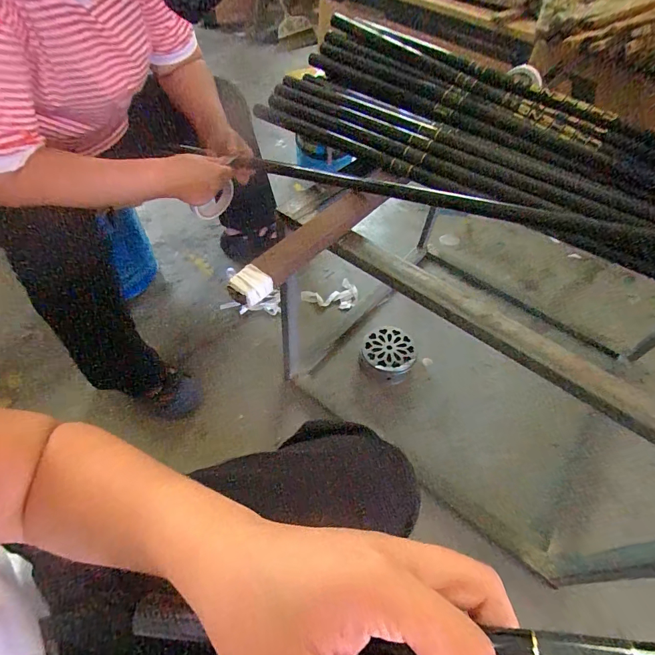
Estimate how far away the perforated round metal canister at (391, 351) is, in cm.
96.5
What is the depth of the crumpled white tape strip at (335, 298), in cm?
111.5
